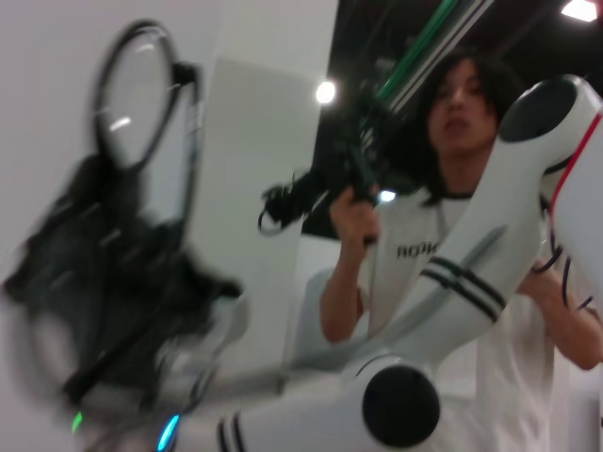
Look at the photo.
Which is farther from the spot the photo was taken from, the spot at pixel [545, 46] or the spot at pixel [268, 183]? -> spot at pixel [545, 46]
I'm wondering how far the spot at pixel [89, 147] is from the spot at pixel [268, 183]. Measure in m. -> 1.07
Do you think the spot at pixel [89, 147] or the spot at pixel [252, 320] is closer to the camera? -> spot at pixel [89, 147]
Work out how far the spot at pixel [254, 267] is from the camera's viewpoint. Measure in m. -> 1.81
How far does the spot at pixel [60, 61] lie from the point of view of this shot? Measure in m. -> 0.84
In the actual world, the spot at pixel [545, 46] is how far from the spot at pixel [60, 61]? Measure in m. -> 3.72
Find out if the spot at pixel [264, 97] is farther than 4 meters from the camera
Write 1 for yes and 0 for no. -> 0
